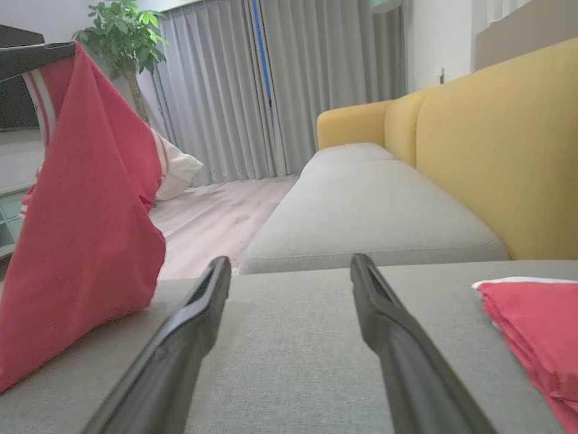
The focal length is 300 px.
Q: camera to the spot at pixel (36, 403) distance pls
A: about 26 centimeters
Q: I want the depth gap: how far behind the spot at pixel (391, 199) is the spot at pixel (130, 62)?
A: about 231 centimeters
Q: Tell me by how much the spot at pixel (202, 144) is farther from the camera than the spot at pixel (35, 399).
A: about 370 centimeters
Q: Estimate the camera's range to the spot at pixel (543, 314).
A: about 24 centimeters
Q: Estimate the camera's range to the spot at pixel (333, 211).
A: about 77 centimeters
Q: How long would a straight line from the spot at pixel (130, 62) to the spot at pixel (202, 144) be?
A: about 117 centimeters
